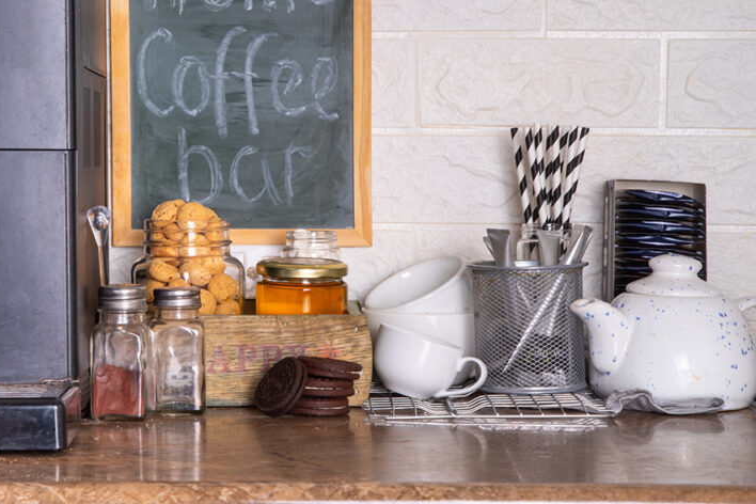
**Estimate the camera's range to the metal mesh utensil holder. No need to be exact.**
About 112 cm

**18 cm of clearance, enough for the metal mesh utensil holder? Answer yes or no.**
Yes

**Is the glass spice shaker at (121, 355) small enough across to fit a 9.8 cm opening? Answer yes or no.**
Yes

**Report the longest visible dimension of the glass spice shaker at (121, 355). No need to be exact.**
About 9 cm

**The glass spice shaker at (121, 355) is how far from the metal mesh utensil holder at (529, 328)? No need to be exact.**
About 31 cm

